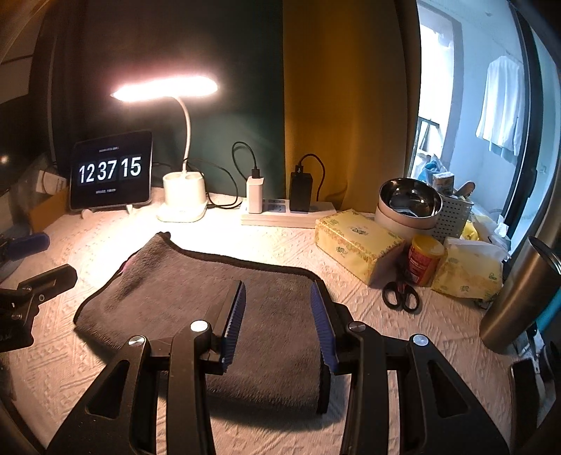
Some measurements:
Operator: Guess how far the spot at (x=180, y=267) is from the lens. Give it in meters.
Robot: About 0.277 meters.
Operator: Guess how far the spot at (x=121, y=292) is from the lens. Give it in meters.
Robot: About 0.209 meters.
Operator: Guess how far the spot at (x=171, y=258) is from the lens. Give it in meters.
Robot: About 0.283 meters.
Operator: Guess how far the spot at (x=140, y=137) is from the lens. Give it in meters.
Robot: About 0.402 meters.
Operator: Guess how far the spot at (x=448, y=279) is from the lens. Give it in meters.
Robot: About 0.239 meters.
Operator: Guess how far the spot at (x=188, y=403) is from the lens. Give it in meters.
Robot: About 0.037 meters.
